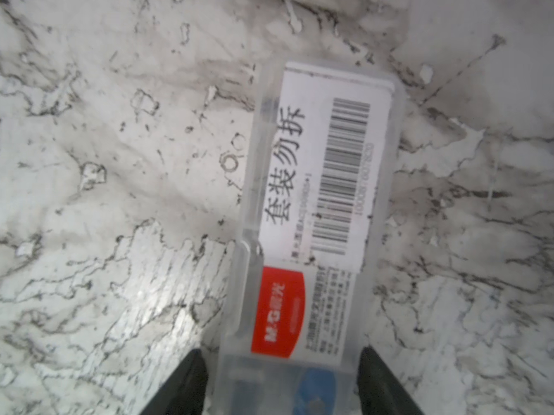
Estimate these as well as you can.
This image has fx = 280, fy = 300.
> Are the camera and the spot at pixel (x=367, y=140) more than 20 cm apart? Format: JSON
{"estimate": false}
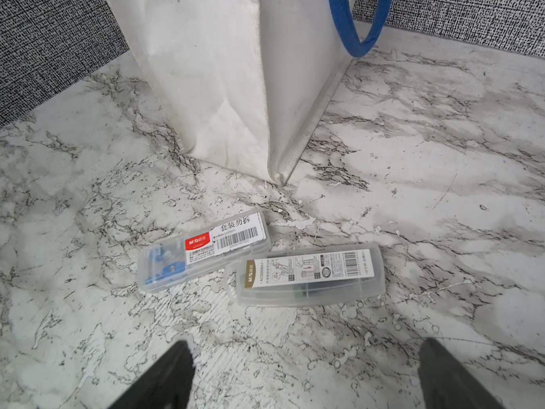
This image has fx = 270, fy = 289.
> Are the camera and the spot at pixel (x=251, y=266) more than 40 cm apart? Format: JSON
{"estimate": false}
